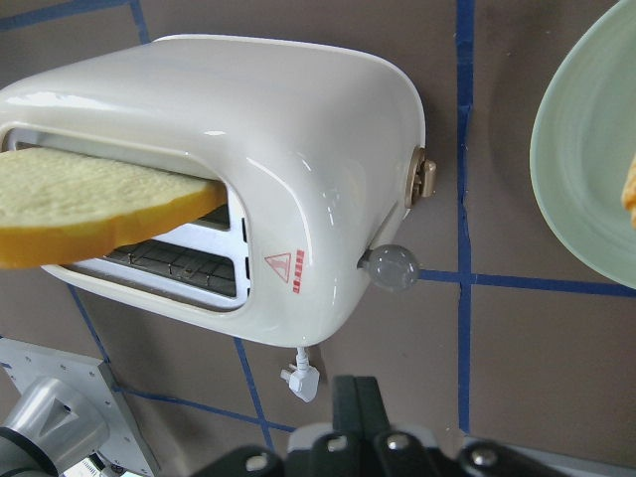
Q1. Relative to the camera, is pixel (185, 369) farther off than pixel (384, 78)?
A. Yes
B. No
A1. A.

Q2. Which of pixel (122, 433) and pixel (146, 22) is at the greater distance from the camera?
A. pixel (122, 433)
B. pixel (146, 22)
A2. A.

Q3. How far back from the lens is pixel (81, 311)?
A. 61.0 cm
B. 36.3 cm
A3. A.

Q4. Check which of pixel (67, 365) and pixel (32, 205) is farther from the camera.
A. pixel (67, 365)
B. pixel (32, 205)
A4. A.

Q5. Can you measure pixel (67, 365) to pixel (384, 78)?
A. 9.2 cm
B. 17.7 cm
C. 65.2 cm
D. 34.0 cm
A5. C.

